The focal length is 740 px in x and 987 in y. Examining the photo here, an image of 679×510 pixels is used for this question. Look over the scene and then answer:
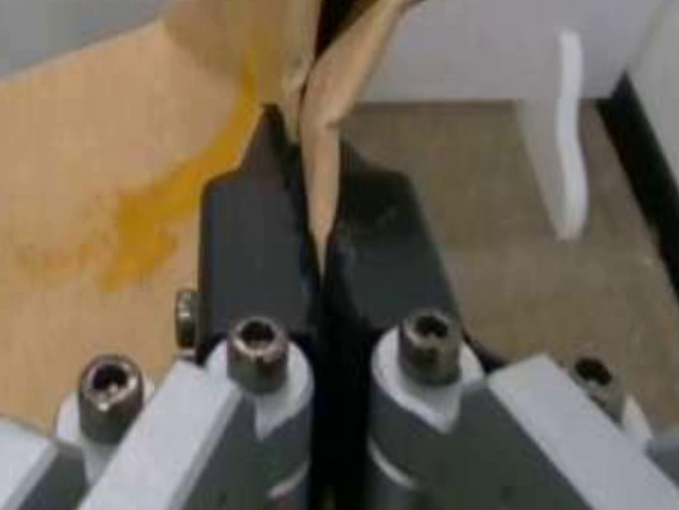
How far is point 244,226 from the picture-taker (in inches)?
4.24

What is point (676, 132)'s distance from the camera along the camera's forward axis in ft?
2.707

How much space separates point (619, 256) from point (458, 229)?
0.172 meters

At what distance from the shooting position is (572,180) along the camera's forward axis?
2.684 feet

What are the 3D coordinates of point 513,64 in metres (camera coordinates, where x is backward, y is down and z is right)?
(-0.822, -0.156, 0.184)

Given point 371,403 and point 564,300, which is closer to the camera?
point 371,403

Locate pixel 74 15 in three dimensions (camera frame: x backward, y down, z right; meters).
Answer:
(-0.639, -0.163, -0.241)

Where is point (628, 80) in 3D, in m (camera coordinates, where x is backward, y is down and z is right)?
(-0.883, -0.150, 0.322)

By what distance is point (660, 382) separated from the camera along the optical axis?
0.768m

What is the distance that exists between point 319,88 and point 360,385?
0.038 metres

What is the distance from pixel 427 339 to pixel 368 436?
0.014 metres

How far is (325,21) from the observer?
13.4 centimetres

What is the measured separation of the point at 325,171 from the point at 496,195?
73.3 cm

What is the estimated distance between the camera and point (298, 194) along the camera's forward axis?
11.5 cm

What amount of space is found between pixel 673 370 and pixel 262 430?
2.526 ft

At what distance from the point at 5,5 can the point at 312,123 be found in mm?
597

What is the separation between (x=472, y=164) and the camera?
0.833m

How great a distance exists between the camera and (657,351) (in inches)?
30.91

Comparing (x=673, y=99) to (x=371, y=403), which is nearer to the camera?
(x=371, y=403)

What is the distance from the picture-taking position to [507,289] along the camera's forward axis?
30.55 inches

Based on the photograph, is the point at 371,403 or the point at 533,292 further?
the point at 533,292
